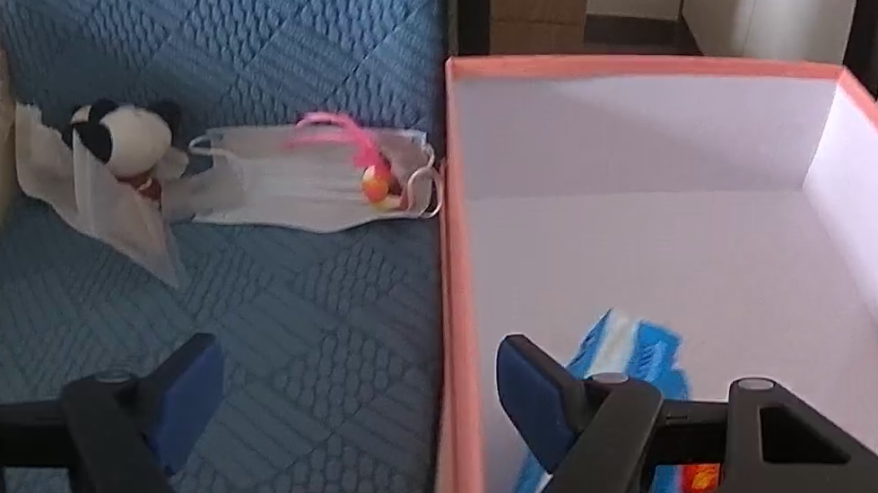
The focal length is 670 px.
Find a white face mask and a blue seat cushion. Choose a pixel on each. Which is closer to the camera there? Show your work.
White face mask: pixel (261, 178), depth ~ 50.0 cm
Blue seat cushion: pixel (321, 433), depth ~ 33.3 cm
Depths: 33.3 < 50.0
Answer: blue seat cushion
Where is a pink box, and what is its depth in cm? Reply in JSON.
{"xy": [750, 206], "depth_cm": 44.7}
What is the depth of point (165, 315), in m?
0.414
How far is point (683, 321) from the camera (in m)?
0.380
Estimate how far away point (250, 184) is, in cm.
49.8
